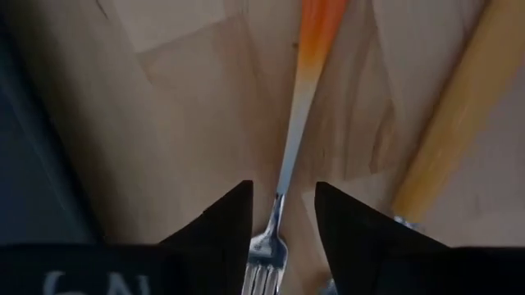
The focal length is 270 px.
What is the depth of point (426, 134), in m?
0.106
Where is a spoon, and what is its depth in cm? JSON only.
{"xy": [459, 123], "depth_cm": 9.9}
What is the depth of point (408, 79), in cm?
10.2
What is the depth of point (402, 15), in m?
0.095
